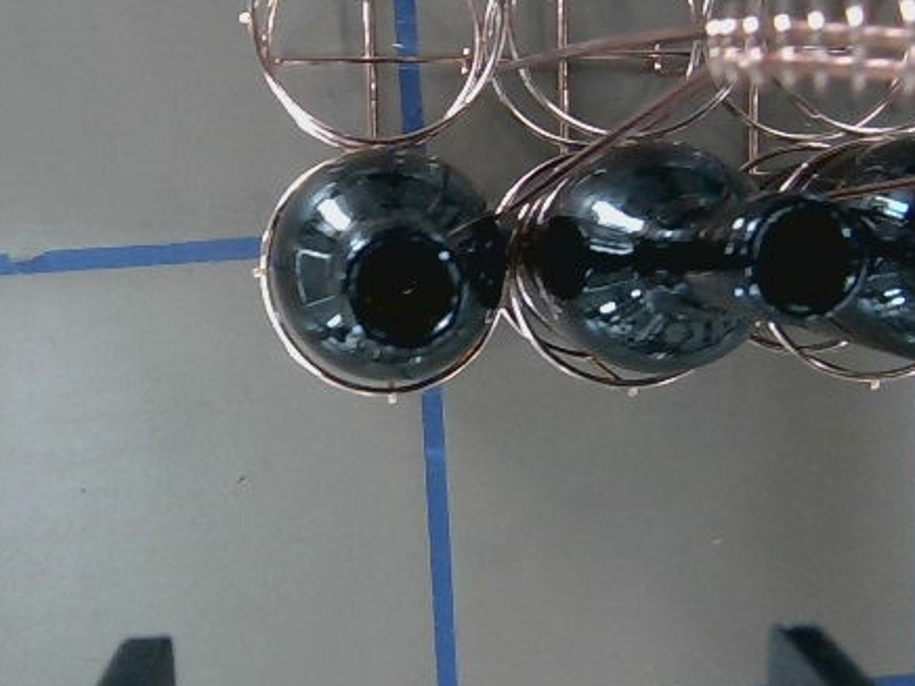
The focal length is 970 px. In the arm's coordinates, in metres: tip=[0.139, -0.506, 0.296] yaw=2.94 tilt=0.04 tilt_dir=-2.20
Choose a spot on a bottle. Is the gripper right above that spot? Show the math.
Bottle: pixel (380, 271)
Going straight down, the gripper lands at: (410, 381)
Error right in the image ≈ -0.012 m
Error up in the image ≈ 0.061 m
Image right, in the arm's axes = (cos(yaw), sin(yaw)) = (cos(2.94), sin(2.94)) = (-0.980, 0.200)
Image up, in the arm's axes = (-sin(yaw), cos(yaw)) = (-0.200, -0.980)
Move = error right × image right + error up × image up = -0.012 × (-0.980, 0.200) + 0.061 × (-0.200, -0.980) = (0.000, -0.062) m
Goal = tip + move = (0.139, -0.506) + (0.000, -0.062) = (0.139, -0.568) m
Distance to move = √(0.000² + (-0.062)²) = 0.062 m
Lined up (within 0.02 m)? 0.062 ≥ 0.02, so no
